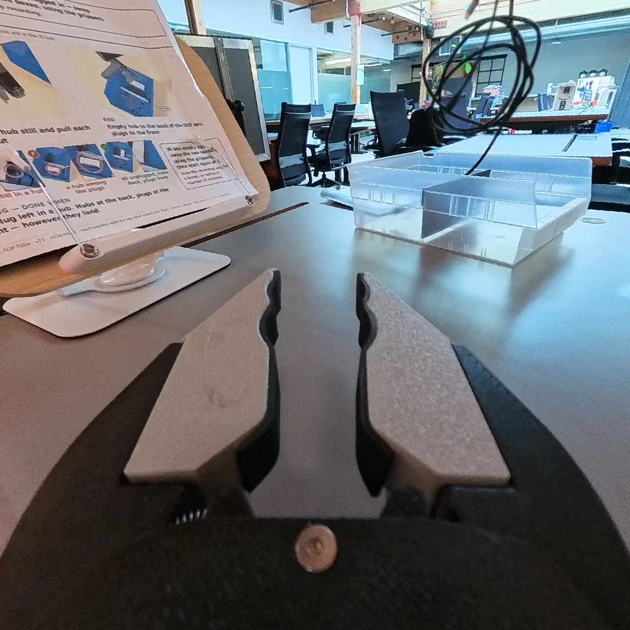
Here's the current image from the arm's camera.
Question: How much is the distance from the grey table located at [466, 317] to the spot at [494, 581]? In m, please. Tell me briefly.
Answer: Best guess: 0.309m.

Question: The grey table located at [466, 317] is how far from the camera? In m, please. Answer in a sentence.
Answer: The grey table located at [466, 317] sits about 0.329m away.

Question: From this vantage point, how far off is the spot at [494, 581]? In m, please. Answer in a sentence.
Answer: I'd say 0.047m.

Question: What's the distance to the spot at [129, 429] from the camera position? In m, please. Tell me briefly.
Answer: About 0.072m.

Question: Need the farther of the spot at [241, 201] and the spot at [91, 411] from the camera. Tell me briefly.
Answer: Probably the spot at [241, 201].

Question: From the camera's point of view, is the spot at [115, 414] more than 0.1m away? Reply YES or NO.
Answer: NO.

Question: Can you tell me which is farther away, the spot at [297, 122] or the spot at [140, 603]? Answer in a sentence.
Answer: It's the spot at [297, 122].

